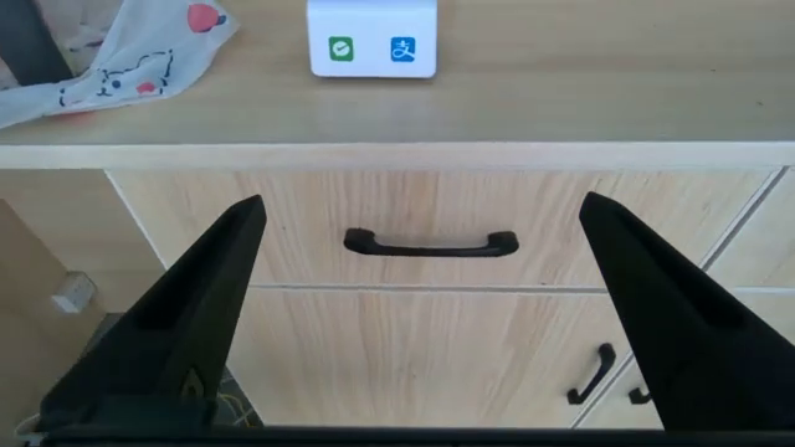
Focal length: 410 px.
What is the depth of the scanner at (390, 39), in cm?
29.5
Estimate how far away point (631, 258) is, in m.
0.099
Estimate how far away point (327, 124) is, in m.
0.271
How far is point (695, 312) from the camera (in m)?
0.080
